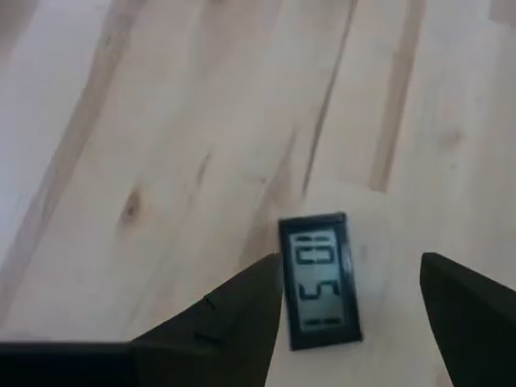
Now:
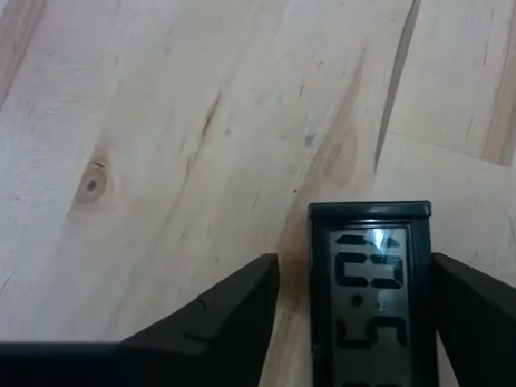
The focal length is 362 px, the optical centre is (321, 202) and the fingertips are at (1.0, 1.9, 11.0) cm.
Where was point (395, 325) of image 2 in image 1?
[331, 284]
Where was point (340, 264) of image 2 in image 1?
[298, 253]
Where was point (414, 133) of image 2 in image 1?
[327, 172]
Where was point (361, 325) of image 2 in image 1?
[313, 286]
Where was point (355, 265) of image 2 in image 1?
[306, 252]
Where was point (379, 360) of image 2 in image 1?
[324, 305]
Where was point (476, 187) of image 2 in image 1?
[366, 205]
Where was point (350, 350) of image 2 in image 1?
[307, 301]
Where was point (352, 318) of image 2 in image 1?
[307, 282]
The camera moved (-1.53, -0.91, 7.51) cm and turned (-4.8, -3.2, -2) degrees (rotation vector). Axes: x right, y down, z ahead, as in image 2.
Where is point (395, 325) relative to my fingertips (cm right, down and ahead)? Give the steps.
Same point in image 1: (331, 284)
Lens distortion: small
Without the rotation = (331, 284) rotated by (4.8, 3.2, 2) degrees = (349, 253)
Disparity in y = 253 - 325 = -72 px
Pixels from centre = 253 - 202 = 51 px
Depth = (focal length * move down - pixels from centre * move ahead) / disparity = (362 * (-0.91) - 51 * 7.51) / (-72) = (-329.42 - 383.01) / (-72) = -712.43 / (-72) = 9.9 cm
Right of the camera = (x - centre x) * depth / focal length = (395 - 321) * 9.9 / 362 = 2.0 cm
Down from the camera = (y - centre y) * depth / focal length = (325 - 202) * 9.9 / 362 = 3.4 cm
Offset = (right, down, depth) - fingertips = (2.0, 3.4, 9.9) - (1.0, 1.9, 11.0) = (1.0, 1.5, -1.1) cm
Between the fingers? maybe
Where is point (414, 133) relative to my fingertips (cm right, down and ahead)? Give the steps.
Same point in image 1: (327, 172)
Lens distortion: small
Without the rotation = (327, 172) rotated by (4.8, 3.2, 2) degrees = (349, 142)
Disparity in x = 349 - 414 = -65 px
Pixels from centre = 349 - 321 = 28 px
Depth = (focal length * move right - pixels from centre * move ahead) / disparity = (362 * (-1.53) - 28 * 7.51) / (-65) = (-553.86 - 210.28) / (-65) = -764.14 / (-65) = 11.8 cm
Right of the camera = (x - centre x) * depth / focal length = (414 - 321) * 11.8 / 362 = 3.0 cm
Down from the camera = (y - centre y) * depth / focal length = (133 - 202) * 11.8 / 362 = -2.2 cm
Offset = (right, down, depth) - fingertips = (3.0, -2.2, 11.8) - (1.0, 1.9, 11.0) = (2.0, -4.1, 0.8) cm
Between the fingers? no
